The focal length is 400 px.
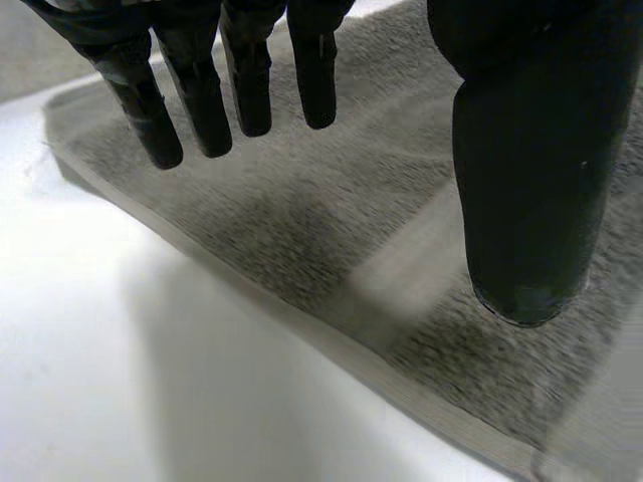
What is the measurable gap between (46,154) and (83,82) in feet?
1.272

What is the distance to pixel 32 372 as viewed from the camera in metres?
0.154

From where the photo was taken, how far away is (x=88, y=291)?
0.602ft

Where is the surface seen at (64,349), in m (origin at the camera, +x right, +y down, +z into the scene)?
(-0.106, 0.043, 0.161)

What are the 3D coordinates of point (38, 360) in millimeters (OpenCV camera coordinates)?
(-115, 47, 158)

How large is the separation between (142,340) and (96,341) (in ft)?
0.066

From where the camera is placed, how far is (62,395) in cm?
14.5

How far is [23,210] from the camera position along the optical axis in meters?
0.252

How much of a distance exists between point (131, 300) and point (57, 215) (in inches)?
4.31

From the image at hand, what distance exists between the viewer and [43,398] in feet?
0.476

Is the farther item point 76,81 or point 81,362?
point 76,81

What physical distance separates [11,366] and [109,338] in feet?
0.130

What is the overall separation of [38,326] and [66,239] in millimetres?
63

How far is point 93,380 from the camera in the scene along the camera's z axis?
14.8 cm

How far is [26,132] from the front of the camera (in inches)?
14.95

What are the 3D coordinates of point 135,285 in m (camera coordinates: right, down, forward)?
(-0.087, 0.019, 0.182)

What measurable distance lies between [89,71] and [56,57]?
0.151ft

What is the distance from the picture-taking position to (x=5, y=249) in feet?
0.729

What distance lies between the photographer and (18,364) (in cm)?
15.8
